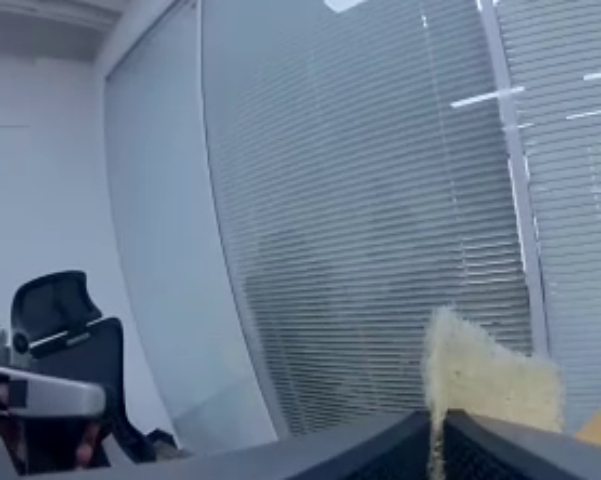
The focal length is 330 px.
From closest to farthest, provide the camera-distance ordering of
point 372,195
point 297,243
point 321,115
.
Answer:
point 372,195, point 321,115, point 297,243

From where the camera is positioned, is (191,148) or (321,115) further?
(191,148)

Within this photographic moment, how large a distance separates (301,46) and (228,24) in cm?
45.2

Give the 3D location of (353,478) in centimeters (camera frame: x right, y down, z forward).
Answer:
(0.8, 5.3, 6.4)

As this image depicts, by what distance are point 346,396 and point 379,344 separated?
0.920ft

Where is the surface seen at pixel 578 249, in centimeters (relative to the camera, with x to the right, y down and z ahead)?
(61.4, 1.7, 55.5)

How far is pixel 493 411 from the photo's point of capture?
9.8cm

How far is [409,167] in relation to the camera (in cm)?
83.2

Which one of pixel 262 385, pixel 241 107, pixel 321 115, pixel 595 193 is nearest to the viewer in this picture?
pixel 595 193

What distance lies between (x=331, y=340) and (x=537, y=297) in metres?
0.694

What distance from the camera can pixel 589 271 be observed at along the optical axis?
54.0 centimetres

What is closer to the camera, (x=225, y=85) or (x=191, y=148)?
(x=225, y=85)

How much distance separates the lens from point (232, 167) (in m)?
1.321

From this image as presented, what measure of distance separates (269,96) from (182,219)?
2.384 ft

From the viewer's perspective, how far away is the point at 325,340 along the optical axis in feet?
3.701

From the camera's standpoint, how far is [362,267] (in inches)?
38.45

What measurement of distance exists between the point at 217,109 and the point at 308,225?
2.134 feet

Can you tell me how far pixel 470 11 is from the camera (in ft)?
2.182

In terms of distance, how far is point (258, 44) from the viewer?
117.1 centimetres

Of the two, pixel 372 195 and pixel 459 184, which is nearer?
pixel 459 184

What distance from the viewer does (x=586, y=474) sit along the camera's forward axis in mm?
40

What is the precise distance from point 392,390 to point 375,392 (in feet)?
0.240

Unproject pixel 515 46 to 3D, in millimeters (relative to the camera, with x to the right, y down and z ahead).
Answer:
(462, -483, 599)
